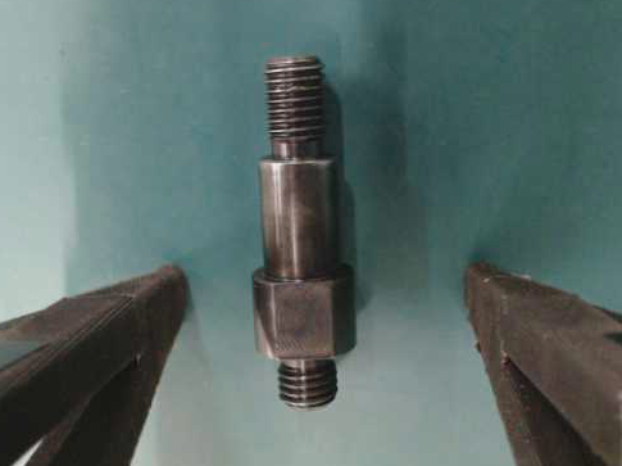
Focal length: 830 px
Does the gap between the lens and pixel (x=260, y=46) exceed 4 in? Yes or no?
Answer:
Yes.
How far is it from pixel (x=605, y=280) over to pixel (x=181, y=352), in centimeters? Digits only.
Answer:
8.4
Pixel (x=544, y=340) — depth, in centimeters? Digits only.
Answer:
11.2
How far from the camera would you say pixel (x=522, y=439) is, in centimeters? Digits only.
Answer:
12.4
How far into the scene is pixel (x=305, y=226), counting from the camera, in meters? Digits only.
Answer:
0.144
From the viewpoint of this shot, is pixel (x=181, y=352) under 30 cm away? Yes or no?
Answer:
Yes.
